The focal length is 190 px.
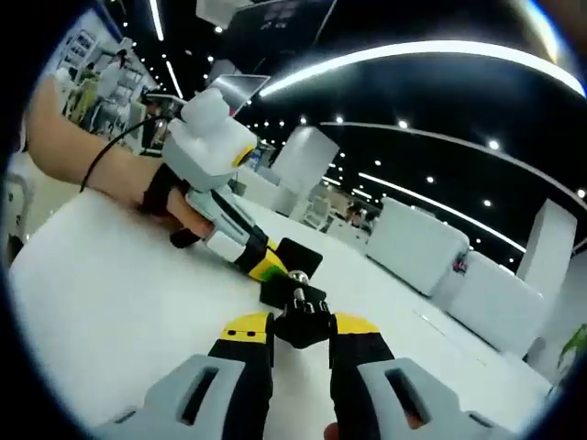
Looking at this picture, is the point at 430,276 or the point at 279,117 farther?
the point at 279,117

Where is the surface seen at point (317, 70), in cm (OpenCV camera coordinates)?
(21.1, -230.3, 229.4)

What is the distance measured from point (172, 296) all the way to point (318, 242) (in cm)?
48.6

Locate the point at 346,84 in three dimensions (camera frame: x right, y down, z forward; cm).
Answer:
(76.6, -247.3, 282.4)

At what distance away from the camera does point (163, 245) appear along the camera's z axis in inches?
5.66

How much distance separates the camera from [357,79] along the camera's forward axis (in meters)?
2.53

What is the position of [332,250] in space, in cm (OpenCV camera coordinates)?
(8.3, 8.6, 55.6)

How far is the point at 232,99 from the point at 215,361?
77.0cm

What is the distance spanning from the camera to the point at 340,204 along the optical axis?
4.36m

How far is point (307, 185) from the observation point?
15.459 feet

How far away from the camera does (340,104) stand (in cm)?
349.7

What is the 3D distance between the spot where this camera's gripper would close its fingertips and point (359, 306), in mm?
166

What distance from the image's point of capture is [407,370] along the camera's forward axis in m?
0.05

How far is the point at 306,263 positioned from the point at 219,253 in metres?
0.09

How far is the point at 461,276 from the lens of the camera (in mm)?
549

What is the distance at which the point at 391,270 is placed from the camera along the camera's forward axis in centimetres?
74.5

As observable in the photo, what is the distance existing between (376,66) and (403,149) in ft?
7.26

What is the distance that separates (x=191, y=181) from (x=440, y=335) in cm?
48.3

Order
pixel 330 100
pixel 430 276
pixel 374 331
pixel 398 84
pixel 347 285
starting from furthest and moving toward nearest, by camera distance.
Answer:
pixel 330 100 → pixel 398 84 → pixel 430 276 → pixel 347 285 → pixel 374 331

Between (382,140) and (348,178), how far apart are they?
146.9 centimetres

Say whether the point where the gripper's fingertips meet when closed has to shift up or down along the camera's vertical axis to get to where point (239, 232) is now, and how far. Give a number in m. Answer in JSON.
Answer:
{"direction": "up", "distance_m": 0.045}

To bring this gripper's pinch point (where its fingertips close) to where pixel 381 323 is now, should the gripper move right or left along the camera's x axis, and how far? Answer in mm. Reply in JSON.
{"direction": "right", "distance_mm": 99}

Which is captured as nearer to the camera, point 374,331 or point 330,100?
point 374,331

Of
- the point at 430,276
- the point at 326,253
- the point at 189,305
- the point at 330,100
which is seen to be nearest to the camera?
the point at 189,305

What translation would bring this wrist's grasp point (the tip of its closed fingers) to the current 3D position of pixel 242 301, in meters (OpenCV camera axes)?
(-0.062, 0.011, 0.019)

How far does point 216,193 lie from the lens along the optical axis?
0.578ft

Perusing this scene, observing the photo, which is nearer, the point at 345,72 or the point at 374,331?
the point at 374,331
